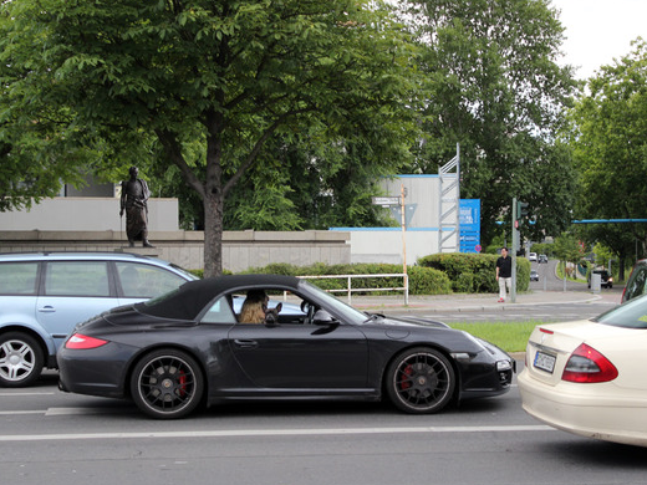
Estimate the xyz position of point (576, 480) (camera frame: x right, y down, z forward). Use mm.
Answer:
(1794, 1688, 5720)

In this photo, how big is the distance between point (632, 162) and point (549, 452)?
5162 cm

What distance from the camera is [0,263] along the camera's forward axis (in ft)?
33.6

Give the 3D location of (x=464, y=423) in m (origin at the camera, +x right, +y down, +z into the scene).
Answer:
(1.33, 1.70, 7.57)

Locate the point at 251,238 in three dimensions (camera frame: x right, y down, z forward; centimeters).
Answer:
(-270, -16, 3041)

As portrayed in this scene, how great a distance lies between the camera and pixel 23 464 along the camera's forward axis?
615 cm

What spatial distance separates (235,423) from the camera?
7632 millimetres

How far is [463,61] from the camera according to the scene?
48603mm

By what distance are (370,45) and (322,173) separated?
2758 centimetres

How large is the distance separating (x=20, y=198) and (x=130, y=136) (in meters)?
14.1

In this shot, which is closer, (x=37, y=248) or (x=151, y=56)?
(x=151, y=56)

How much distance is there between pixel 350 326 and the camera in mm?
7882

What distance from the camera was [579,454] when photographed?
6505mm

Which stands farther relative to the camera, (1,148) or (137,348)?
(1,148)

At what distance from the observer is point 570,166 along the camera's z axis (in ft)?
165

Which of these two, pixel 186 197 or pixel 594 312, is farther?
pixel 186 197

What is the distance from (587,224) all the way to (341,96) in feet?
182

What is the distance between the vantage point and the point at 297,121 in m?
16.1

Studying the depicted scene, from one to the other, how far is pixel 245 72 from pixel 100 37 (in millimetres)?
2683

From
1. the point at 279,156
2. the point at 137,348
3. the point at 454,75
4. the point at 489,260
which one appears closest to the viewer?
the point at 137,348

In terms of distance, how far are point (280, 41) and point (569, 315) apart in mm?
12840

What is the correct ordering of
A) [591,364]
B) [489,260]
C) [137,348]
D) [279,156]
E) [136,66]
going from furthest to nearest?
[279,156]
[489,260]
[136,66]
[137,348]
[591,364]

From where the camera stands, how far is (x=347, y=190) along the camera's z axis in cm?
4262
